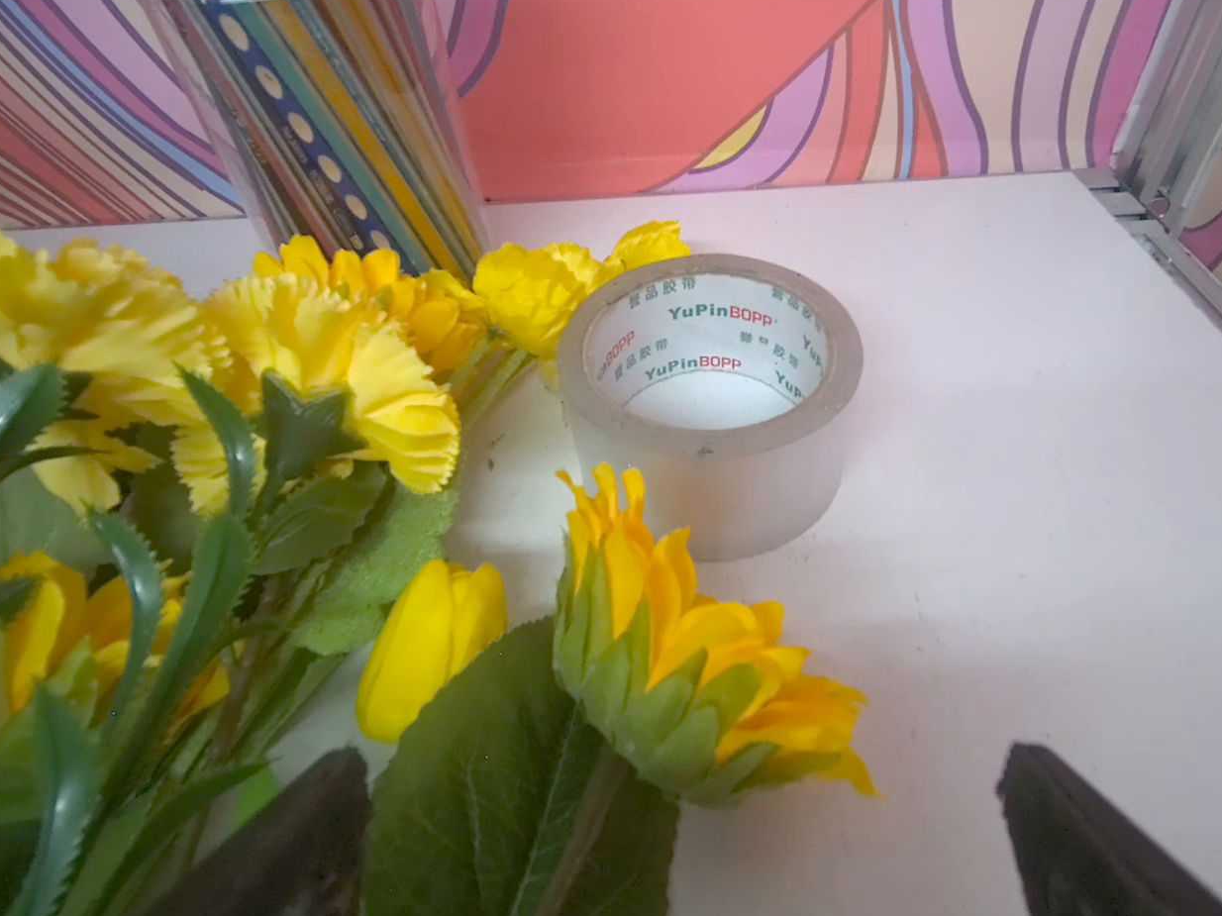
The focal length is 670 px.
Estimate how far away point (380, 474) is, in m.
0.195
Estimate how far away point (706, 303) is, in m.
0.251
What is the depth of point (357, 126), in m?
0.217
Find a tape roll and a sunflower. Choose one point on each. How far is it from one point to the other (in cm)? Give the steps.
Tape roll: pixel (708, 399), depth ~ 26.1 cm
Sunflower: pixel (698, 655), depth ~ 12.6 cm
Offset in the image plane ~ 4.7 cm
Depth offset = 26.1 - 12.6 = 13.5 cm
Straight-line distance = sqrt(offset in the image plane**2 + depth offset**2) = sqrt(4.7**2 + 13.5**2) = 14.3 cm
